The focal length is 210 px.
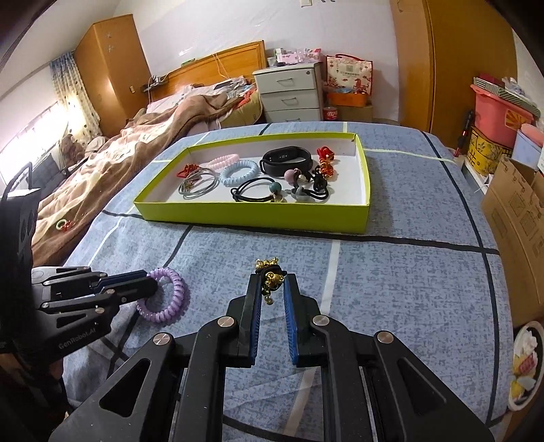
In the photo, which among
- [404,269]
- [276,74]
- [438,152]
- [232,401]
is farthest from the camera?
[276,74]

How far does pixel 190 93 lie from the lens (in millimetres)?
1423

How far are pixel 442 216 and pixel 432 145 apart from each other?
0.18 m

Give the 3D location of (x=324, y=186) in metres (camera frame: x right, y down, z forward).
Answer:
(0.057, -0.045, 0.212)

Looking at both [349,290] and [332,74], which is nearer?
[349,290]

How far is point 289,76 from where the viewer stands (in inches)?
40.60

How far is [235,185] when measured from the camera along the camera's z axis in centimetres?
25.8

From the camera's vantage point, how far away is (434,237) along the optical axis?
0.485ft

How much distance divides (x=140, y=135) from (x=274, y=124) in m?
1.05

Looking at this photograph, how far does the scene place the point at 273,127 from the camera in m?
0.38

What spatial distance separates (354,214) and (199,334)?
13.8 centimetres

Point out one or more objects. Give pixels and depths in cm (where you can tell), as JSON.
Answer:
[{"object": "gold-charm hair tie", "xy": [270, 276]}, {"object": "green tray", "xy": [238, 214], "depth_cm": 19.1}]

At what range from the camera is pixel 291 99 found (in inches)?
45.73

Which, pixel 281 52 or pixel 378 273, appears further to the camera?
pixel 281 52

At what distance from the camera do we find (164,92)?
1.71m

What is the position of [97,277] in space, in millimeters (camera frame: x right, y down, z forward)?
(-161, 46, 141)

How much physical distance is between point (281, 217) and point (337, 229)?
5.0 cm

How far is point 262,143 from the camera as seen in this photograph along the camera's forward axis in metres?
0.29
